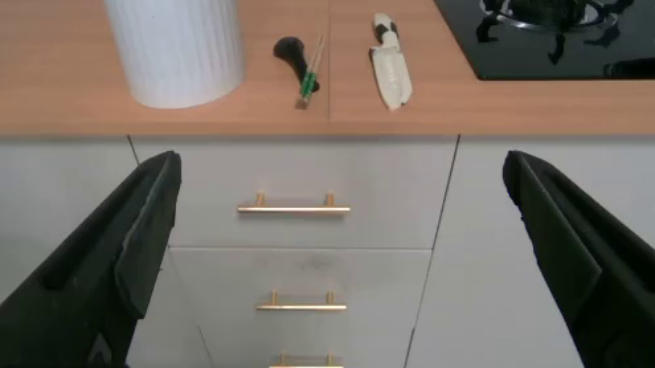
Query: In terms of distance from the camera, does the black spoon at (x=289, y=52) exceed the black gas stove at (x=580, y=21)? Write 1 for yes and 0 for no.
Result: 0
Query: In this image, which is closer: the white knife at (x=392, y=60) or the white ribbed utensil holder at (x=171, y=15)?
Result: The white ribbed utensil holder
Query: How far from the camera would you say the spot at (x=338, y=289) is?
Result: 0.714 meters
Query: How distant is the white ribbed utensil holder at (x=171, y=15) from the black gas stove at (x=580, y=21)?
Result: 0.589 meters
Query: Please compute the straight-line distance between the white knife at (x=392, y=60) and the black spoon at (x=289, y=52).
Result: 0.135 meters
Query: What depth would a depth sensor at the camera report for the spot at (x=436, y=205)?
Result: 0.572 meters
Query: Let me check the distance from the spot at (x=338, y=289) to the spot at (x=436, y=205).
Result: 0.237 meters
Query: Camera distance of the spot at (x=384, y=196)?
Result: 0.562 meters
